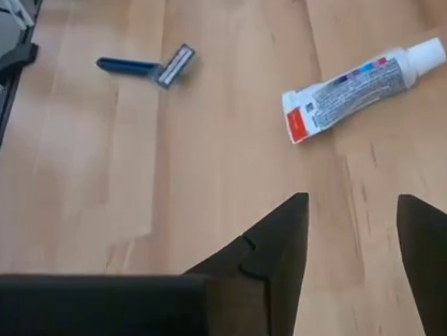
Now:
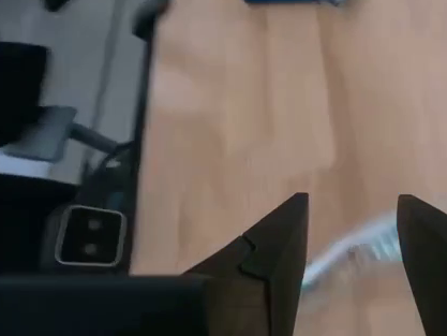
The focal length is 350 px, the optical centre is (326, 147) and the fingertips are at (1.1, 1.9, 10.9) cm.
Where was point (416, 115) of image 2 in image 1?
[216, 192]
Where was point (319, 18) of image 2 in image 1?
[160, 92]
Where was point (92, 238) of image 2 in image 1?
out of view
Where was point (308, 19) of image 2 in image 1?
[151, 92]
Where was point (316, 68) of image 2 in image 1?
[150, 139]
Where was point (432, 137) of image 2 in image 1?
[224, 213]
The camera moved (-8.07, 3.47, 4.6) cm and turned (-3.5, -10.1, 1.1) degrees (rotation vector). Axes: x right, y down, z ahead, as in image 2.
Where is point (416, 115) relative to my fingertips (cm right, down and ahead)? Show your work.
In image 1: (216, 192)
Lens distortion: small
Without the rotation = (216, 192) rotated by (3.5, 10.1, -1.1) degrees = (282, 171)
Shift in x = 282 - 416 = -134 px
Pixels from centre = 282 - 326 = -44 px
Depth = (focal length × move right - pixels from centre × move ahead) / shift = (350 × (-8.07) - (-44) × 4.6) / (-134) = (-2824.5 - (-202.4)) / (-134) = -2622.1 / (-134) = 19.6 cm
Right of the camera = (x - centre x) × depth / focal length = (416 - 326) × 19.6 / 350 = 5.0 cm
Down from the camera = (y - centre y) × depth / focal length = (115 - 147) × 19.6 / 350 = -1.8 cm
Offset = (right, down, depth) - fingertips = (5.0, -1.8, 19.6) - (1.1, 1.9, 10.9) = (3.9, -3.7, 8.7) cm
If I closed now, would that point be between the fingertips? no
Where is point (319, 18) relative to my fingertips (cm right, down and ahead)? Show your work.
In image 1: (160, 92)
Lens distortion: small
Without the rotation = (160, 92) rotated by (3.5, 10.1, -1.1) degrees = (228, 77)
Shift in x = 228 - 319 = -91 px
Pixels from centre = 228 - 326 = -98 px
Depth = (focal length × move right - pixels from centre × move ahead) / shift = (350 × (-8.07) - (-98) × 4.6) / (-91) = (-2824.5 - (-450.8)) / (-91) = -2373.7 / (-91) = 26.1 cm
Right of the camera = (x - centre x) × depth / focal length = (319 - 326) × 26.1 / 350 = -0.5 cm
Down from the camera = (y - centre y) × depth / focal length = (18 - 147) × 26.1 / 350 = -9.6 cm
Offset = (right, down, depth) - fingertips = (-0.5, -9.6, 26.1) - (1.1, 1.9, 10.9) = (-1.6, -11.5, 15.2) cm
If I closed now, would that point be between the fingertips? no
